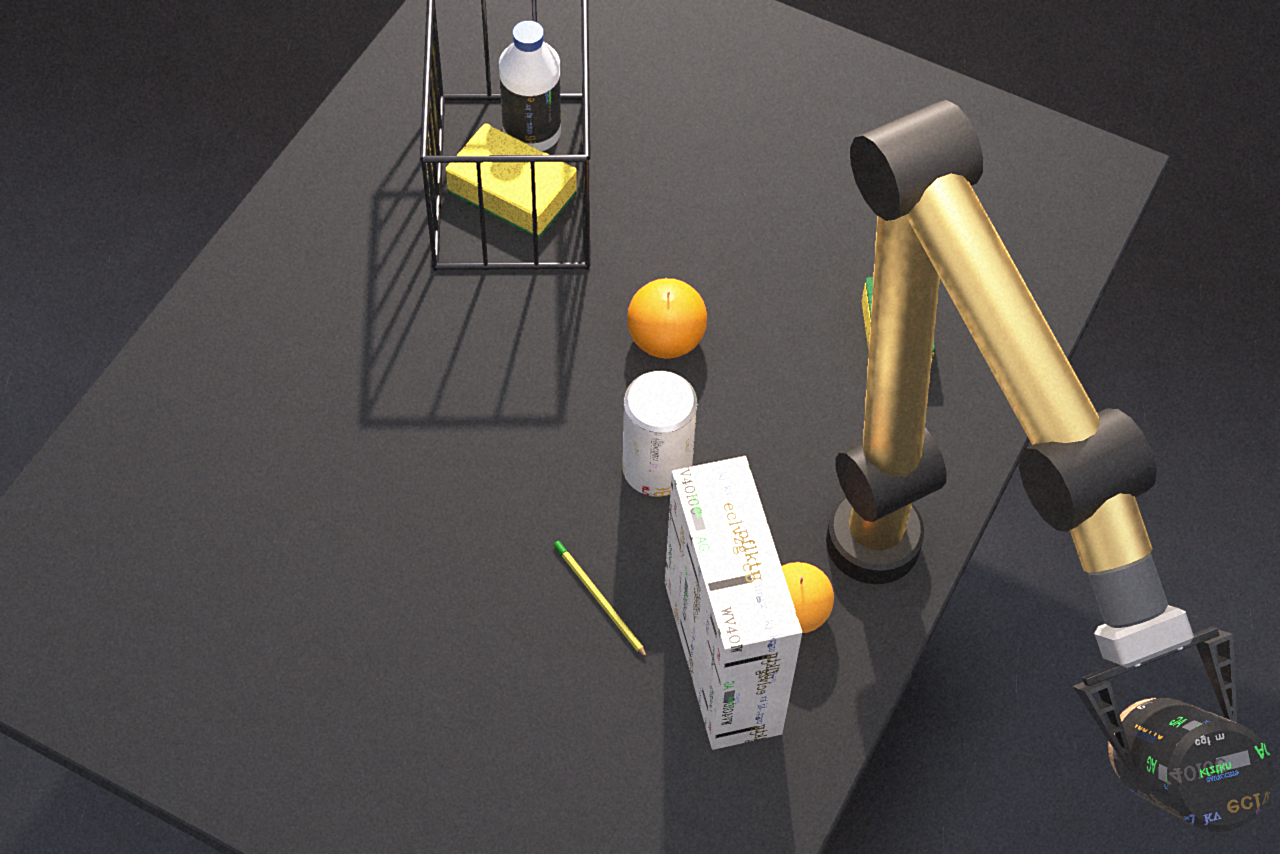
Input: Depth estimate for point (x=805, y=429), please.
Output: Roughly 1.95 m.
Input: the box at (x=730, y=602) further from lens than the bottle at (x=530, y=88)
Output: No.
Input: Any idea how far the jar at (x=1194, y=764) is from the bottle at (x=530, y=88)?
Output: Roughly 0.99 m.
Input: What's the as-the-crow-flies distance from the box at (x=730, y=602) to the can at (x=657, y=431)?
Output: Roughly 0.24 m.
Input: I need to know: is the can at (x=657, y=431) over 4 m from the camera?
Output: No.
